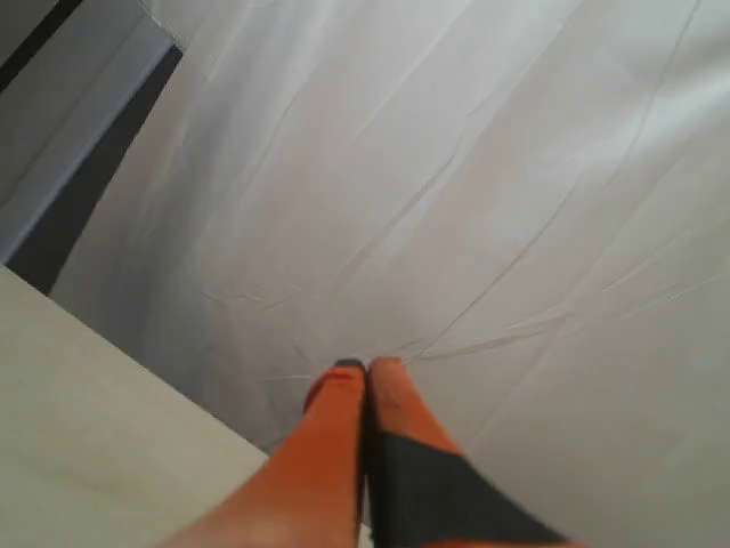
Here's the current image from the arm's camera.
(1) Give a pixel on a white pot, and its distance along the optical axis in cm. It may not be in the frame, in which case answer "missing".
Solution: missing
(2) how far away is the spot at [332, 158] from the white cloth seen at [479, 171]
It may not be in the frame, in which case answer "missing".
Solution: 18.9 centimeters
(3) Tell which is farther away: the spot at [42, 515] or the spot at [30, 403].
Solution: the spot at [30, 403]
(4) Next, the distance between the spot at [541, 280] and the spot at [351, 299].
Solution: 24.9 centimeters
